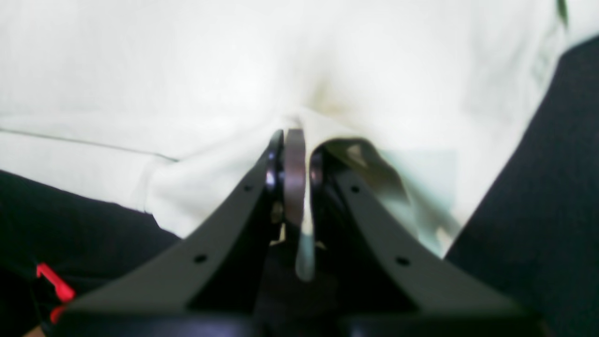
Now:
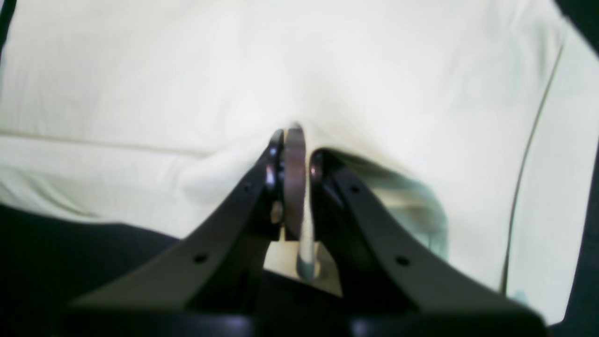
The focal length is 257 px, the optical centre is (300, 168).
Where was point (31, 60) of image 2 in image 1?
out of view
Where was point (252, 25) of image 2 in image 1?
out of view
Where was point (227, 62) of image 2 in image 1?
out of view
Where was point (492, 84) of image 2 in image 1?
out of view
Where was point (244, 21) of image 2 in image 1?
out of view
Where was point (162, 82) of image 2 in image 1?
out of view
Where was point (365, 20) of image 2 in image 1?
out of view
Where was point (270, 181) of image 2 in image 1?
on the gripper
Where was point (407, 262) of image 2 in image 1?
on the gripper
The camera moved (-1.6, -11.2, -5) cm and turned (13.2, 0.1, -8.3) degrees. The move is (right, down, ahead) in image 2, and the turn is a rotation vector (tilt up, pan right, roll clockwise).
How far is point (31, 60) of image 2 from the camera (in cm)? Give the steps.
Same point in image 1: out of view, so can't triangulate
Estimated depth ≈ 32.8 cm
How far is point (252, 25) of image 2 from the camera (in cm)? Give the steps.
Same point in image 1: out of view, so can't triangulate
Estimated depth ≈ 23.3 cm
